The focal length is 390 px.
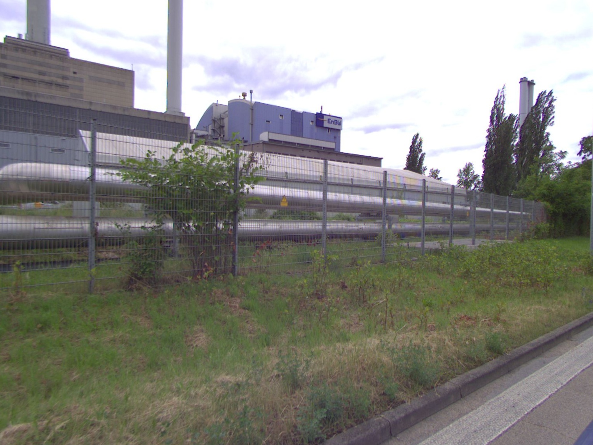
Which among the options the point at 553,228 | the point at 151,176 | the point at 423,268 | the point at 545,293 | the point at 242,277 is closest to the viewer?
the point at 151,176

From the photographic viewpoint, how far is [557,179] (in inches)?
1049

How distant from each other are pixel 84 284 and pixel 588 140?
44767 millimetres

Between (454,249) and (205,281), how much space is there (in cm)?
861

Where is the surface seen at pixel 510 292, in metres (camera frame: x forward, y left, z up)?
(7.58, -4.21, -1.33)

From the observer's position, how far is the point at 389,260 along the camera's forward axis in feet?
35.8

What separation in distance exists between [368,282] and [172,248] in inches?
160

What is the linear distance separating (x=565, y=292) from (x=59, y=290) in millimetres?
9133

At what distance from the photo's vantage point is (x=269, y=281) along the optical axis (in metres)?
7.22

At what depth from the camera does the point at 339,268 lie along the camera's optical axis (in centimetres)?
898

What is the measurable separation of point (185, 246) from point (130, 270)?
3.48 ft

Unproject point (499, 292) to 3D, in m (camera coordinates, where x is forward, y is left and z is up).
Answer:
(7.83, -4.11, -1.36)

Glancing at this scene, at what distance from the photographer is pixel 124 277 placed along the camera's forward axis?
239 inches

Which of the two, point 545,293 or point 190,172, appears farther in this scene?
point 545,293

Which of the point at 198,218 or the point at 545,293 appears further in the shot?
the point at 545,293

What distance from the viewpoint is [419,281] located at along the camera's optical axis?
8507 millimetres

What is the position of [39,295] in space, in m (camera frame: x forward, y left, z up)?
(5.21, 3.44, -0.94)

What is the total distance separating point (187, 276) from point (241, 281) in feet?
3.37

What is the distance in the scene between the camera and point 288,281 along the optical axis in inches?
299

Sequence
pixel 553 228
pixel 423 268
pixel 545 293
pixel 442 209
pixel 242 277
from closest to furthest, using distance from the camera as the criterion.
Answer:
pixel 242 277 → pixel 545 293 → pixel 423 268 → pixel 442 209 → pixel 553 228

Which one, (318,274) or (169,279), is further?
(318,274)

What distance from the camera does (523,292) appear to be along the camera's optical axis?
7765mm

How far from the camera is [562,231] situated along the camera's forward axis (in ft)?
95.3
